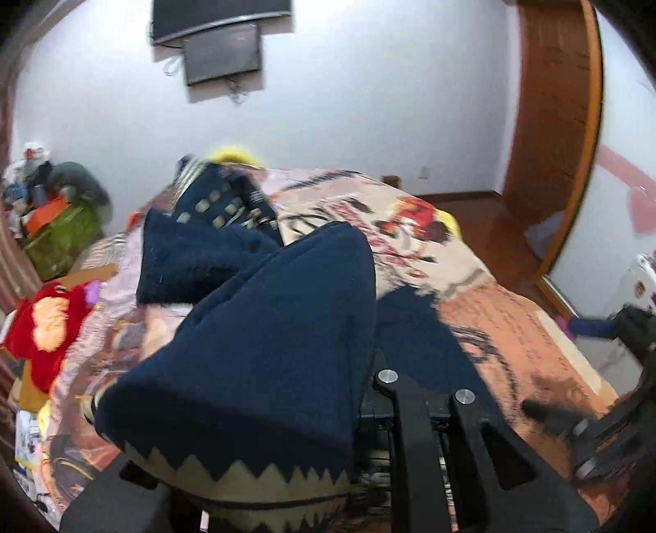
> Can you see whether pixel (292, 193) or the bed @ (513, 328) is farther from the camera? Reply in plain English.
Of pixel (292, 193) and the bed @ (513, 328), the one with the larger depth is pixel (292, 193).
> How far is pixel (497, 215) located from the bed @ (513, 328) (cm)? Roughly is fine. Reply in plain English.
Pixel (497, 215) and the bed @ (513, 328) sit about 184 centimetres from each other.
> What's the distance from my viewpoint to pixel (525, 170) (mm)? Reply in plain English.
Measured from the camera, pixel (525, 170) is 1431 millimetres away.
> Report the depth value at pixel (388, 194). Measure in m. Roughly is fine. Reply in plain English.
From the viewpoint of this photo, pixel (388, 194) is 0.56 metres away.
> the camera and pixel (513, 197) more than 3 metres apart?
No.
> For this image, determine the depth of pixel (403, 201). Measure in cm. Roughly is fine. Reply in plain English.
The distance from the camera to pixel (403, 201) is 53 centimetres.
